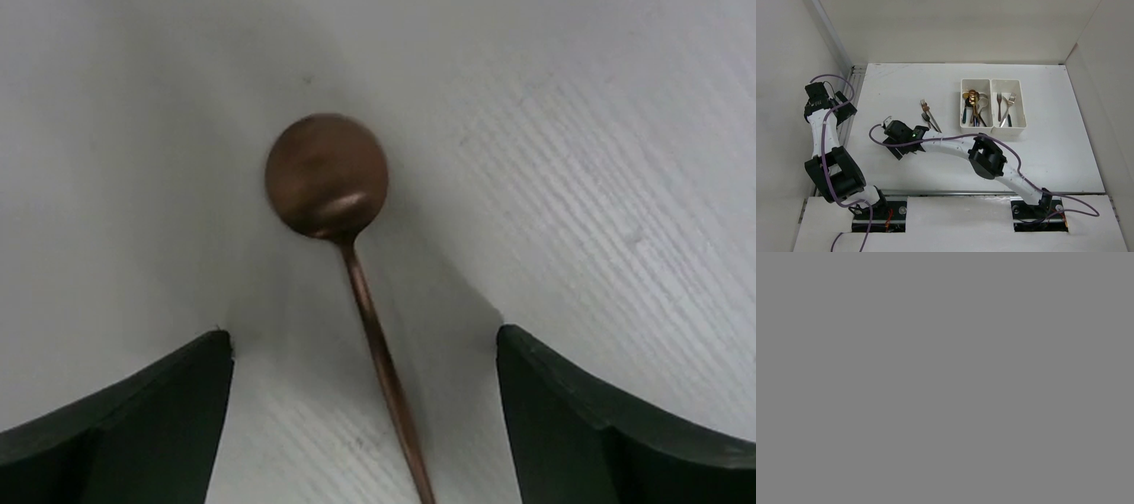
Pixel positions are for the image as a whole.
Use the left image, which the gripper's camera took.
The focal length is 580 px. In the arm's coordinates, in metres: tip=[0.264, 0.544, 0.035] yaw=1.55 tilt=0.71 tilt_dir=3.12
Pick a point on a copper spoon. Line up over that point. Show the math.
Copper spoon: at (325, 178)
Where the gripper would land: (364, 336)
Offset right in the image ≈ -0.009 m
Offset up in the image ≈ 0.042 m
Image right, in the arm's axes = (cos(yaw), sin(yaw)) = (cos(1.55), sin(1.55)) = (0.021, 1.000)
Image up, in the arm's axes = (-sin(yaw), cos(yaw)) = (-1.000, 0.021)
Move = offset right × image right + offset up × image up = -0.009 × (0.021, 1.000) + 0.042 × (-1.000, 0.021) = (-0.042, -0.008) m
Target = tip + move = (0.264, 0.544) + (-0.042, -0.008) = (0.222, 0.536) m
Length of the move = √((-0.042)² + (-0.008)²) = 0.043 m
Lined up already (within 0.02 m)? 0.043 ≥ 0.02, so no
